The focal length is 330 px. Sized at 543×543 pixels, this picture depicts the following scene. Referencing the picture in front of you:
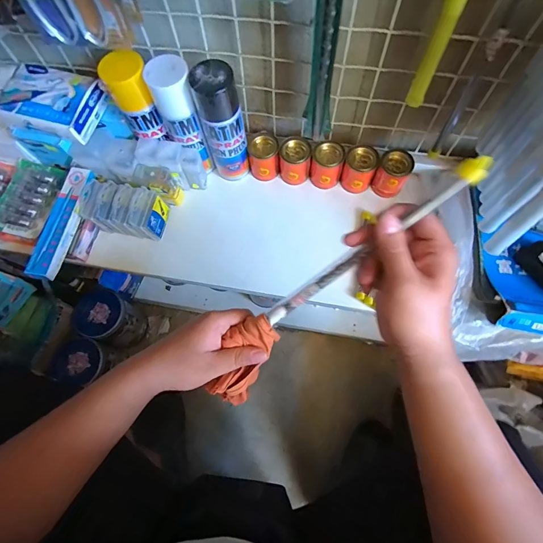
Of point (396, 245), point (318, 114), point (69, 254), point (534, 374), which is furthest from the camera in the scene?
point (534, 374)

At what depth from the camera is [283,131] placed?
2.123ft

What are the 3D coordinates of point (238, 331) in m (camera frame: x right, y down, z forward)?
(-0.037, 0.068, 0.367)

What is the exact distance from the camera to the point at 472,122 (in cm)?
52.6

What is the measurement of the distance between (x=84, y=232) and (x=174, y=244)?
15.2 centimetres

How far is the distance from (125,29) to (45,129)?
21.7 centimetres

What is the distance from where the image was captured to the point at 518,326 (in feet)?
1.48

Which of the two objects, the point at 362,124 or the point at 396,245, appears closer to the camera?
the point at 396,245

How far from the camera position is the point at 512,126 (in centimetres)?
41.8

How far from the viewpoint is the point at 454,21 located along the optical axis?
35.0 cm

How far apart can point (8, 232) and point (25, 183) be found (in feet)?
0.30

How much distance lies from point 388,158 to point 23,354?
30.39 inches

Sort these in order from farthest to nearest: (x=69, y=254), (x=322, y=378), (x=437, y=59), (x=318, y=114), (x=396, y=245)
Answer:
(x=322, y=378) → (x=69, y=254) → (x=318, y=114) → (x=437, y=59) → (x=396, y=245)

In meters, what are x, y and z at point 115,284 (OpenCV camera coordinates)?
(-0.362, 0.031, 0.758)

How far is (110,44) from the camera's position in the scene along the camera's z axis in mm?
436

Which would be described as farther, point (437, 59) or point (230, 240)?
point (230, 240)

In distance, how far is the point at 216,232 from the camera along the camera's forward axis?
0.64 meters

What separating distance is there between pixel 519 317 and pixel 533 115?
25.5cm

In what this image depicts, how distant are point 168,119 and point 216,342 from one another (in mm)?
359

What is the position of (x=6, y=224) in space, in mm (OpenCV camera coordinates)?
(-453, -81, 558)

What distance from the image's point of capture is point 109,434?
33.9 centimetres

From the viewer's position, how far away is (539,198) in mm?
343

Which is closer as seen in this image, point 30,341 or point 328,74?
point 328,74
